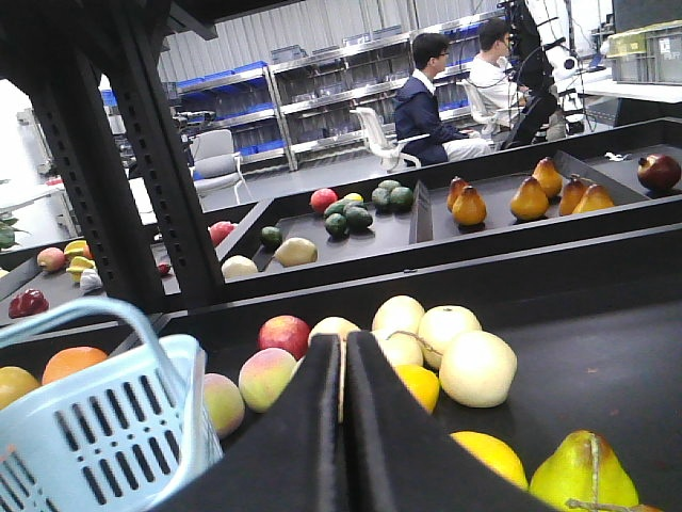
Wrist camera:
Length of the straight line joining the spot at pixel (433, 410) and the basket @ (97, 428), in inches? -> The distance is about 13.5 in.
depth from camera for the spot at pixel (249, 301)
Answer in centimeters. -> Roughly 85.5 cm from the viewpoint.
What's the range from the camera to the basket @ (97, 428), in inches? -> Maybe 19.9 in.
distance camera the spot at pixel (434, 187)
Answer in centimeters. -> Depth: 157.0 cm.
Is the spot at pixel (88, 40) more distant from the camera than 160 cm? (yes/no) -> no
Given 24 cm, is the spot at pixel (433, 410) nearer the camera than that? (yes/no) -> no
